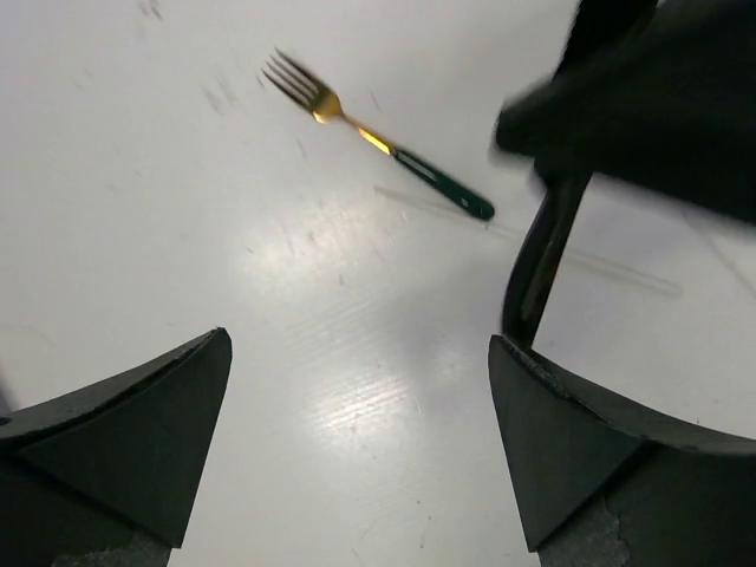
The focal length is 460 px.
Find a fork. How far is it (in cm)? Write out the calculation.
Location: (295, 82)
Edge pixels: (268, 62), (484, 220)
Size in the image = √((484 - 268)² + (220 - 62)²) = 268 px
True size ≈ 19.8 cm
Distance = focal length × true size / size in the image = 460 × 19.8 / 268 = 34.0 cm
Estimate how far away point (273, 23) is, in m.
0.339
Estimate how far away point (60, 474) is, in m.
0.071
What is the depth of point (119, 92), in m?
0.354
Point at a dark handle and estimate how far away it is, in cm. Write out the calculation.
Location: (478, 207)
Edge pixels: (394, 151), (493, 217)
Size in the image = √((493 - 394)² + (217 - 151)²) = 119 px
True size ≈ 8.6 cm
Distance = focal length × true size / size in the image = 460 × 8.6 / 119 = 33.2 cm
